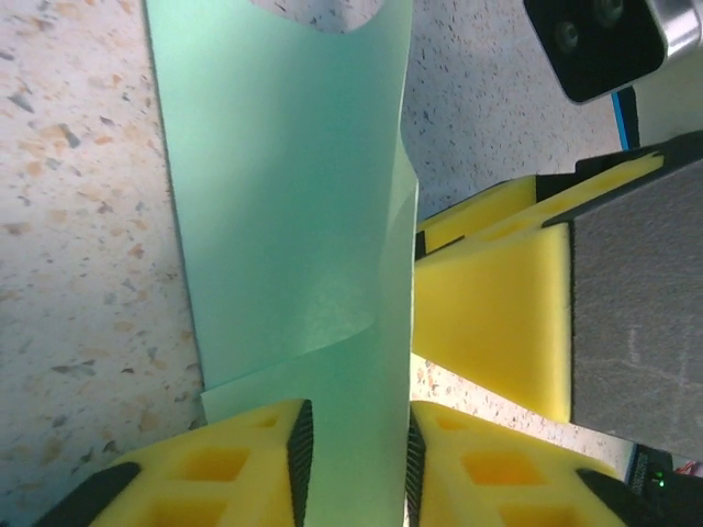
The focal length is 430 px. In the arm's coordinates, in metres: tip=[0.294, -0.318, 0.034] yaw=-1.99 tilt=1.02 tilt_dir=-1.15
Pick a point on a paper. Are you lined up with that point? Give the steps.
Paper: pixel (293, 178)
Spot straight below the gripper: (305, 412)
Offset right in the picture ≈ -0.003 m
Offset up in the picture ≈ 0.062 m
Picture right, in the arm's axes = (cos(yaw), sin(yaw)) = (cos(-1.99), sin(-1.99)) = (-0.407, -0.913)
Picture up, in the arm's axes = (-sin(yaw), cos(yaw)) = (0.913, -0.407)
Move = offset right · picture right + offset up · picture up = -0.003 · (-0.407, -0.913) + 0.062 · (0.913, -0.407) = (0.058, -0.022) m
Goal = tip + move = (0.294, -0.318) + (0.058, -0.022) = (0.352, -0.340) m
Distance to move = √(0.058² + (-0.022)²) = 0.062 m
Lined up (within 0.02 m)? 0.062 ≥ 0.02, so no
